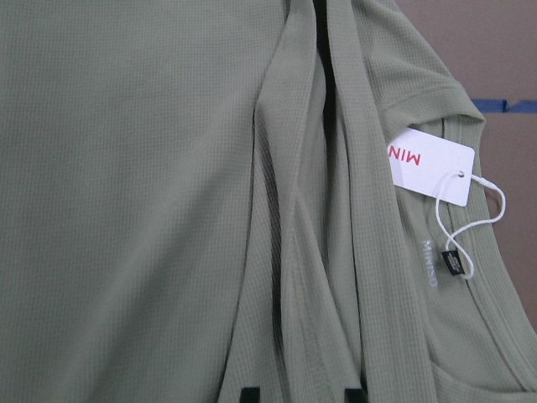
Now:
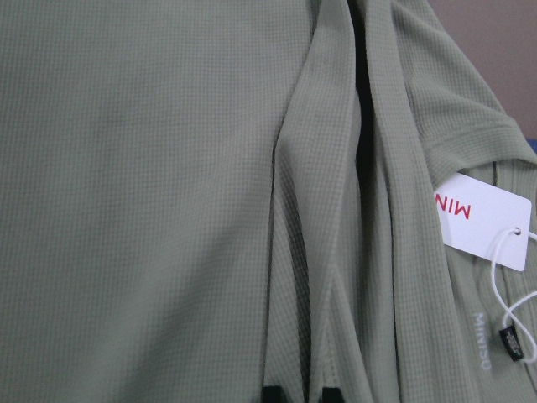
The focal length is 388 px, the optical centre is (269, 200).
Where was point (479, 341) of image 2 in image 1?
[427, 263]
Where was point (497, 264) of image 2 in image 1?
[441, 201]
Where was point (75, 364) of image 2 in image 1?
[102, 277]
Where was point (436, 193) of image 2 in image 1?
[391, 145]
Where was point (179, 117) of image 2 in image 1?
[178, 91]
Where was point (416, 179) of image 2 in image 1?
[371, 132]
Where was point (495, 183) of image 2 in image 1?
[443, 136]
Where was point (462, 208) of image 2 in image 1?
[413, 157]
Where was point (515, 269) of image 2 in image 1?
[458, 204]
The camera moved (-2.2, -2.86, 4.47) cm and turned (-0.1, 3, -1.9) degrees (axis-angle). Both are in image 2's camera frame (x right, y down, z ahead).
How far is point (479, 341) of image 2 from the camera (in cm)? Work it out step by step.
Same point in image 1: (427, 263)
Lens distortion: small
Corrected for the turn = (427, 263) rotated by (0.1, -3, 1.9) degrees = (402, 266)
Shift in x = 402 − 479 = -77 px
Pixels from centre = 402 − 269 = 133 px
Depth = (focal length × move right − pixels from centre × move ahead) ÷ shift = (388 × (-2.2) − 133 × 4.47) ÷ (-77) = (-853.6 − 594.51) ÷ (-77) = -1448.11 ÷ (-77) = 18.8 cm
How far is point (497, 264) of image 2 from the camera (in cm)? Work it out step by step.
Same point in image 1: (441, 201)
Lens distortion: small
Corrected for the turn = (441, 201) rotated by (0.1, -3, 1.9) degrees = (417, 206)
Shift in x = 417 − 497 = -80 px
Pixels from centre = 417 − 269 = 148 px
Depth = (focal length × move right − pixels from centre × move ahead) ÷ shift = (388 × (-2.2) − 148 × 4.47) ÷ (-80) = (-853.6 − 661.56) ÷ (-80) = -1515.16 ÷ (-80) = 18.9 cm
